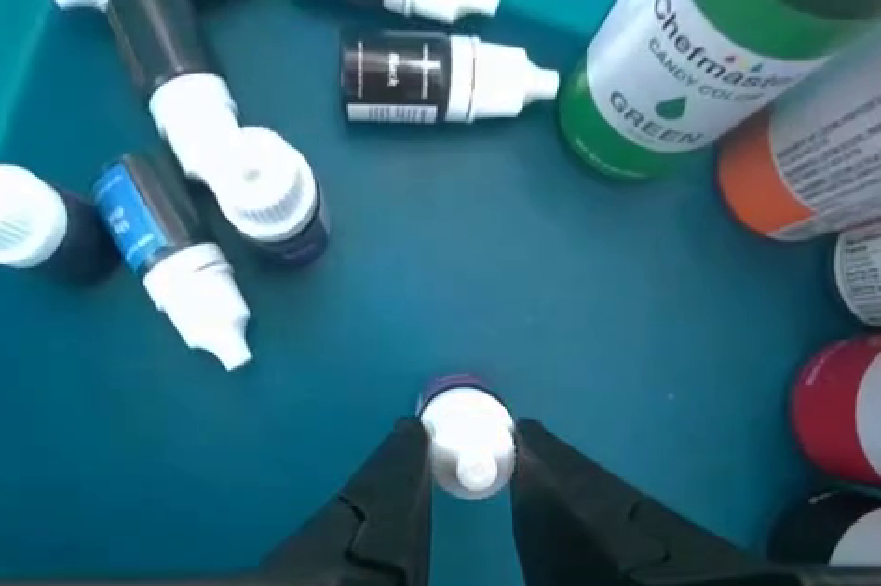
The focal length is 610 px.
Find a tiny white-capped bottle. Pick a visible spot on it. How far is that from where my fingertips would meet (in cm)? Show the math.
Where the fingertips would meet: pixel (467, 442), depth ≈ 10.9 cm
Tiny white-capped bottle: pixel (421, 77), depth ≈ 12.7 cm
Ahead = object depth − fingertip depth = 12.7 − 10.9 = 1.8 cm
Right of the fingertips ≈ -0.8 cm
Down from the fingertips ≈ -7.3 cm
Distance = √(ahead² + right² + down²) = √(1.8² + (-0.8)² + (-7.3)²) = 7.6 cm
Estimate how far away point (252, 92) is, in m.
0.144
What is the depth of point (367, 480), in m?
0.081
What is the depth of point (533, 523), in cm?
8.7
